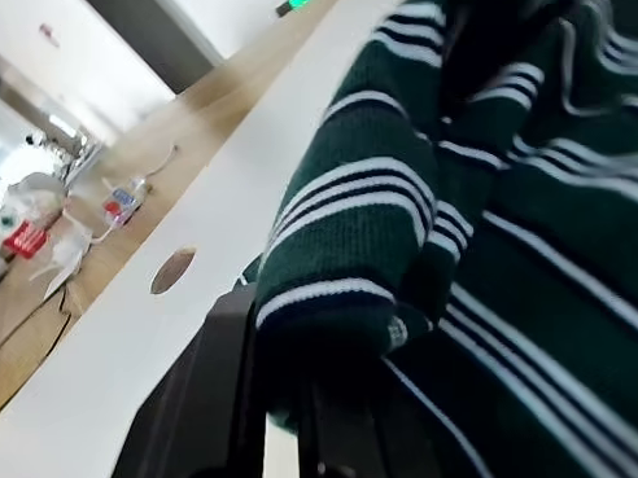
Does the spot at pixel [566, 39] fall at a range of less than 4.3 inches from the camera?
no
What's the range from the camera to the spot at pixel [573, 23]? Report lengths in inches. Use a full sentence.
The spot at pixel [573, 23] appears at a camera distance of 5.5 inches.
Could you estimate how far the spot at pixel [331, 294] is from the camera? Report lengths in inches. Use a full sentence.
The z-distance from the camera to the spot at pixel [331, 294] is 2.5 inches.
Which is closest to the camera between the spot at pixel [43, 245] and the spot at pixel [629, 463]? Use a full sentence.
Of the two, the spot at pixel [43, 245] and the spot at pixel [629, 463], the one nearest the camera is the spot at pixel [629, 463].
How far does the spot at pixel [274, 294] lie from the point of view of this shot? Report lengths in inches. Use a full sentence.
The range from the camera to the spot at pixel [274, 294] is 2.7 inches.
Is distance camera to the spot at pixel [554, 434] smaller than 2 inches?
no
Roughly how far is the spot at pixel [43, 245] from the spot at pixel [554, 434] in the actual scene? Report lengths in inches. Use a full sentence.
A straight line from the spot at pixel [43, 245] to the spot at pixel [554, 434] would be 31.9 inches long.
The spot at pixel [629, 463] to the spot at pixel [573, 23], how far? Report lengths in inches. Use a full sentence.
The vector from the spot at pixel [629, 463] to the spot at pixel [573, 23] has a length of 5.2 inches.
